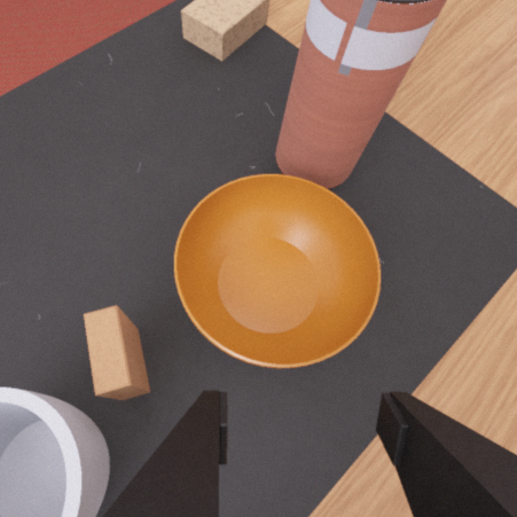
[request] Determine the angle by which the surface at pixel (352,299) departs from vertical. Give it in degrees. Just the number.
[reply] 32
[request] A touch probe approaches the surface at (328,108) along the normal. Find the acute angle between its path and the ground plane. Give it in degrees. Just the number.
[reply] 0
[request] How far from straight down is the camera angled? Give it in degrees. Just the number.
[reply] 23
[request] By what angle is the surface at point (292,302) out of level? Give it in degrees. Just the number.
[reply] 0
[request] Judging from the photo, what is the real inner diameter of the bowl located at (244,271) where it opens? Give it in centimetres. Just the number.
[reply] 10.2
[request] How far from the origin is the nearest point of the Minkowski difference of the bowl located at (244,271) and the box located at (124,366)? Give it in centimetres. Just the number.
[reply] 2.7
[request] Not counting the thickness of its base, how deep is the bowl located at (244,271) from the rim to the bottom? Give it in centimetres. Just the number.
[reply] 3.6
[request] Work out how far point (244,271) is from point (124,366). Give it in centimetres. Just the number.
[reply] 9.6
